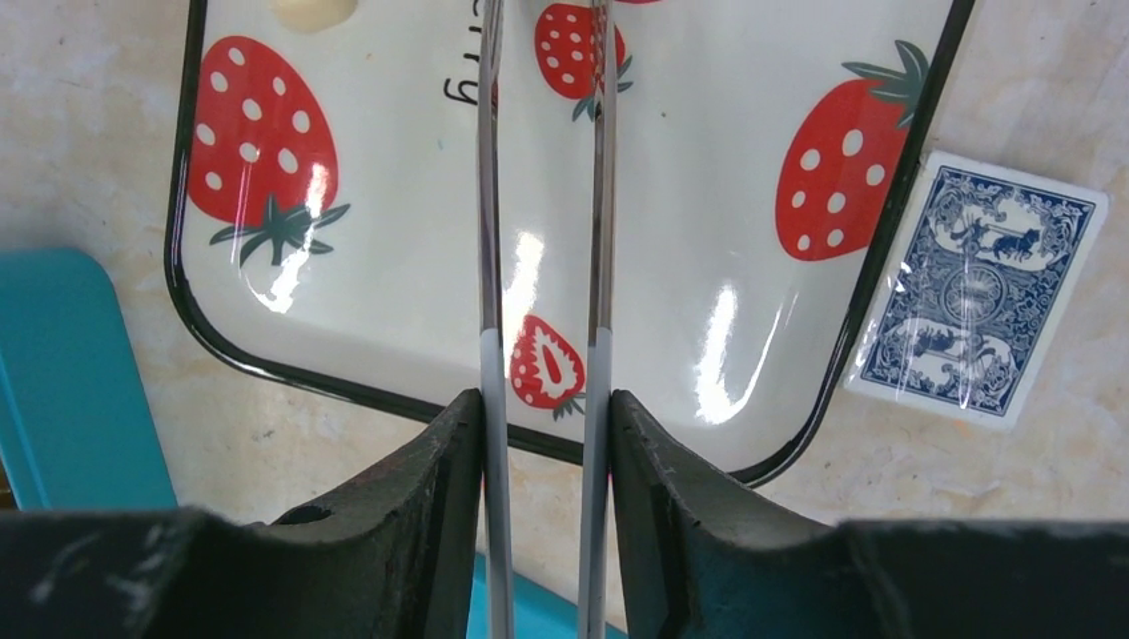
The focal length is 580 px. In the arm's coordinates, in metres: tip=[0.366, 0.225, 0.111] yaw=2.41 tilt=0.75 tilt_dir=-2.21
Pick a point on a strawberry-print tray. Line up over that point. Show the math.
Strawberry-print tray: pixel (778, 93)
Spot straight below the gripper: (571, 347)
Gap right in the picture: about 0.075 m
Gap up in the picture: about 0.097 m
Picture right, in the arm's axes = (cos(yaw), sin(yaw)) = (cos(2.41), sin(2.41)) = (-0.744, 0.668)
Picture up, in the arm's axes = (-sin(yaw), cos(yaw)) = (-0.668, -0.744)
Move = gap right * picture right + gap up * picture up = 0.075 * (-0.744, 0.668) + 0.097 * (-0.668, -0.744) = (-0.121, -0.022) m
Target = tip + move = (0.366, 0.225) + (-0.121, -0.022) = (0.245, 0.203) m
Distance to move = sqrt((-0.121)^2 + (-0.022)^2) = 0.123 m
Lined up before the move (within 0.02 m)? 0.123 >= 0.02, so no
